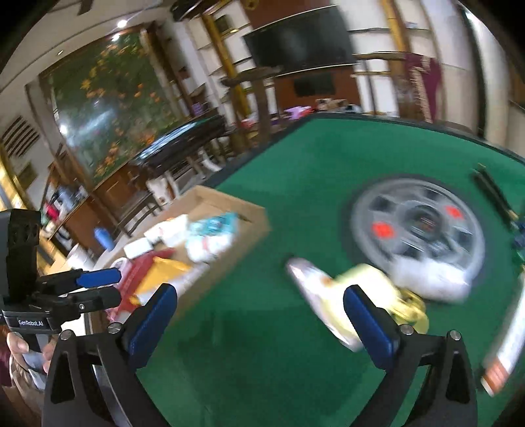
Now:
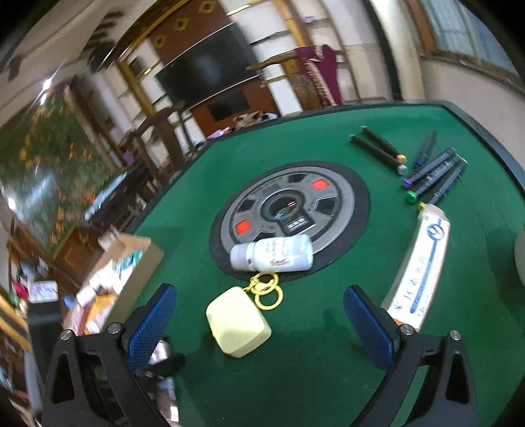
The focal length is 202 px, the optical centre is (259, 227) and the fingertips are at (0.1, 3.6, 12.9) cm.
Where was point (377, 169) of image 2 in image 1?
[494, 216]
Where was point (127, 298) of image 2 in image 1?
[215, 273]
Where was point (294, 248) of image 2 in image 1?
[457, 281]
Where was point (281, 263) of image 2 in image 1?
[444, 292]
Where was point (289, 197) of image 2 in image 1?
[427, 214]
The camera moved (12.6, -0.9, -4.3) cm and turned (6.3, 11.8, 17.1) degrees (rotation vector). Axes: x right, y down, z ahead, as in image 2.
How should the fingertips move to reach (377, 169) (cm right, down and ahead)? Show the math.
In image 1: (494, 216)
Lens distortion: too large to triangulate
Depth by eye ≈ 25.0 cm
Right of the camera ≈ 17.2 cm
Down from the camera ≈ -8.4 cm
Offset = (right, down, depth) - fingertips = (17.2, -8.4, 25.0) - (0.1, 3.6, 12.9) = (17.1, -12.0, 12.1) cm
Is that point where the fingertips would close? no
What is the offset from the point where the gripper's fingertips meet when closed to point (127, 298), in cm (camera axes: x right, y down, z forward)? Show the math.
In image 1: (215, 273)
Lens distortion: too large to triangulate
Depth by eye ≈ 24.8 cm
Right of the camera ≈ -20.3 cm
Down from the camera ≈ 11.0 cm
Offset = (right, down, depth) - fingertips = (-20.3, 11.0, 24.8) - (0.1, 3.6, 12.9) = (-20.4, 7.4, 11.9) cm
Is that point where the fingertips would close? no
